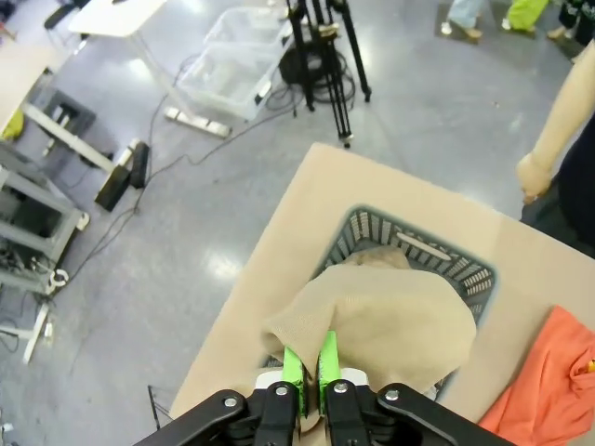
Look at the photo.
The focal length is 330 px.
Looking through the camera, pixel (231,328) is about 0.560 m away.
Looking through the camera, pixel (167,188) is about 1.725 m away.
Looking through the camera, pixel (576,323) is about 0.405 m away.
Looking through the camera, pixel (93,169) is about 1.912 m away.
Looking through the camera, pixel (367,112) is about 1.587 m away.
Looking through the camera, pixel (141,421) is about 1.410 m away.
